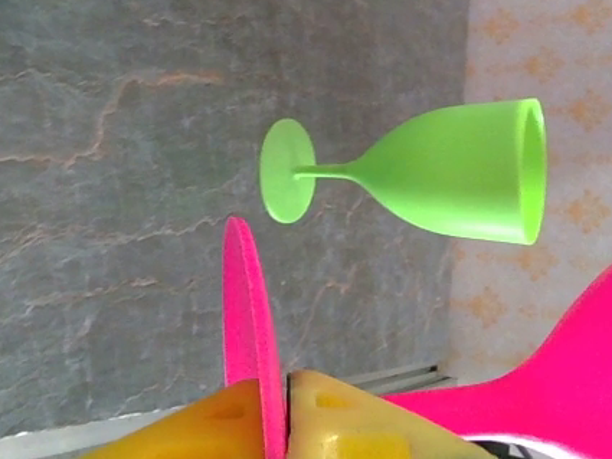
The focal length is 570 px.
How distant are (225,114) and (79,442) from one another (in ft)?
0.641

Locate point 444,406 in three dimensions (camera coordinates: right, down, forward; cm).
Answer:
(2.9, 3.7, 12.3)

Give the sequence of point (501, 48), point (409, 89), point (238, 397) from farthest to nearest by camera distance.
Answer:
1. point (501, 48)
2. point (409, 89)
3. point (238, 397)

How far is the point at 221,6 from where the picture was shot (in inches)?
13.09

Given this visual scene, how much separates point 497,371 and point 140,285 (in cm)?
65.3

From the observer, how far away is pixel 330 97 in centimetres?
45.9

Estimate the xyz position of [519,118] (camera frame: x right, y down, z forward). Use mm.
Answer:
(111, -58, 296)

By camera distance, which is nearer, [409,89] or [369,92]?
[369,92]

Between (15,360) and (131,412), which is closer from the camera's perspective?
(15,360)

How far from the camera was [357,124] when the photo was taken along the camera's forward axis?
0.506m

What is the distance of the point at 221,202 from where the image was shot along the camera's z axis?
1.125 ft

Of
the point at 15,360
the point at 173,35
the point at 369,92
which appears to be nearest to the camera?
the point at 15,360

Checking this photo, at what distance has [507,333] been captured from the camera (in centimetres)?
81.1

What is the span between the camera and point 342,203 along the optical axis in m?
0.486

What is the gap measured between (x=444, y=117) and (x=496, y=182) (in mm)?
55

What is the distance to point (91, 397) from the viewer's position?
0.877 feet

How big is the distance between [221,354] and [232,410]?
0.280 meters

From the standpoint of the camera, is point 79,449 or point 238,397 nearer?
point 238,397

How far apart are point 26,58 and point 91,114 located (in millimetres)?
39

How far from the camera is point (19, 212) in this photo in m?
0.229

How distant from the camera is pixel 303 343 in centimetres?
44.0

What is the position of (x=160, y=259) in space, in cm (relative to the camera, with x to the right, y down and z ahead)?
(-7.8, 1.6, 30.1)

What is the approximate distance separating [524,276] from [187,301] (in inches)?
24.13
